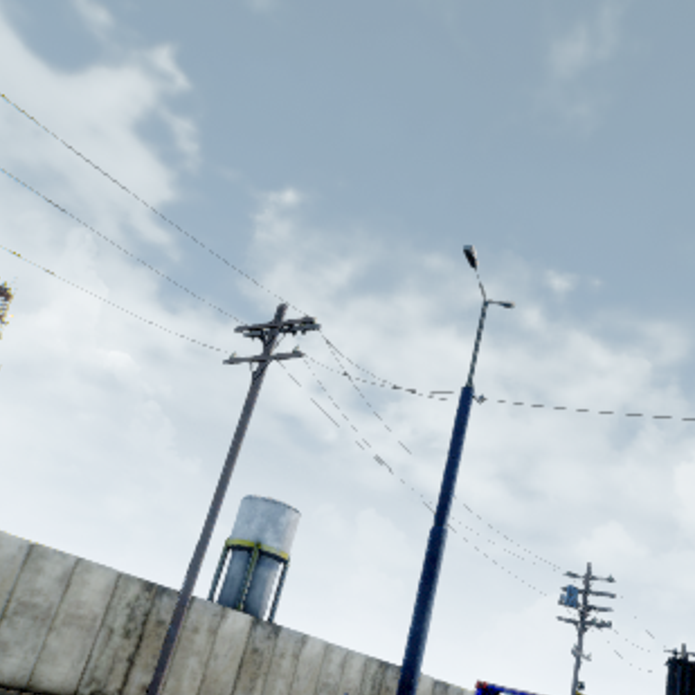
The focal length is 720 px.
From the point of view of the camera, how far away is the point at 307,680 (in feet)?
73.3

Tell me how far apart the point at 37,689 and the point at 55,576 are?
94.1 inches

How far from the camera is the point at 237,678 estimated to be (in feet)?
66.0

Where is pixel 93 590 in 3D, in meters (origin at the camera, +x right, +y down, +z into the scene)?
(-5.94, 5.79, 16.96)

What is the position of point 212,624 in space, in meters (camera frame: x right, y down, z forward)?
(-3.67, 7.69, 19.61)

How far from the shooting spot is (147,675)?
17872mm

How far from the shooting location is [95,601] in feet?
55.7

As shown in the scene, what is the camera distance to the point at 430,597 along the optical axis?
1149cm

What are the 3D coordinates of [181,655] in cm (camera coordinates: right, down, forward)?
(-433, 816, 1871)

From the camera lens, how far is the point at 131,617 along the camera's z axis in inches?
696

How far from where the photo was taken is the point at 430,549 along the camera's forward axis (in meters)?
11.8

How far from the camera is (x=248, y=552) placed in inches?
1814

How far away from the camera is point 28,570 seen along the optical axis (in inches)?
623

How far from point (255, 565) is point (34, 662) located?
3084 cm
